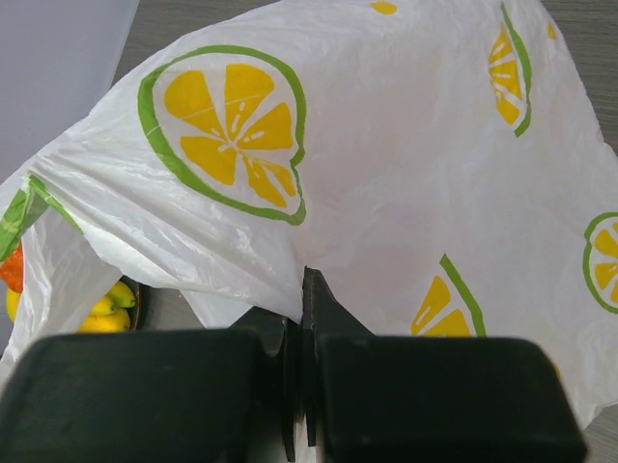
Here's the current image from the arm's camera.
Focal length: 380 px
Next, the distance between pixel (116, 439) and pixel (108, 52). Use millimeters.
About 763 millimeters.
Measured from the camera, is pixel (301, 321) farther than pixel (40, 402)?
Yes.
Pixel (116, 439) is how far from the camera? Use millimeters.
About 29 millimeters.
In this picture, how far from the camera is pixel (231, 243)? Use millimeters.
About 108 millimeters.
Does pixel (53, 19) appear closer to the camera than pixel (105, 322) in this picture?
No.
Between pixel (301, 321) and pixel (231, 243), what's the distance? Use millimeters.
About 32 millimeters.
